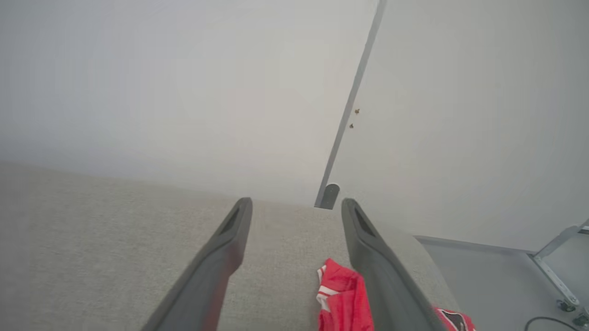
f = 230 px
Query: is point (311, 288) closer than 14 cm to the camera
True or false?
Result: False.
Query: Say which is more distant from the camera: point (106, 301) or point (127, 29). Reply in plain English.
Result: Of the two, point (106, 301) and point (127, 29), the farther is point (127, 29).
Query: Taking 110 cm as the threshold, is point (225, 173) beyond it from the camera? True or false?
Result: False.
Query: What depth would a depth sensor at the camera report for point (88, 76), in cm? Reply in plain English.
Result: The z-distance from the camera to point (88, 76) is 42 cm.
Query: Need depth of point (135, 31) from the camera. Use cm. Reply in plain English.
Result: From the viewpoint of this photo, point (135, 31) is 39 cm away.
